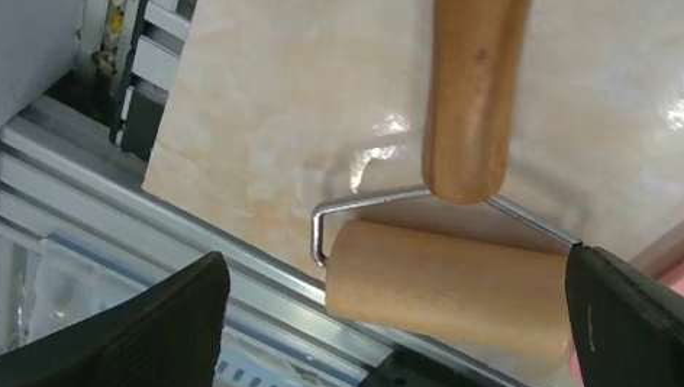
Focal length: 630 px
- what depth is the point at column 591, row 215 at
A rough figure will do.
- About 23 centimetres
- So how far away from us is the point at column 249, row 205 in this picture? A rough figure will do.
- About 28 centimetres
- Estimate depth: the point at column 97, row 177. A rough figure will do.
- About 30 centimetres
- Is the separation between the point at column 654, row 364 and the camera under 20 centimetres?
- Yes
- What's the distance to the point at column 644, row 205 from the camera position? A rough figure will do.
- About 22 centimetres
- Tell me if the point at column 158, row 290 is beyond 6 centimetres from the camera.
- Yes
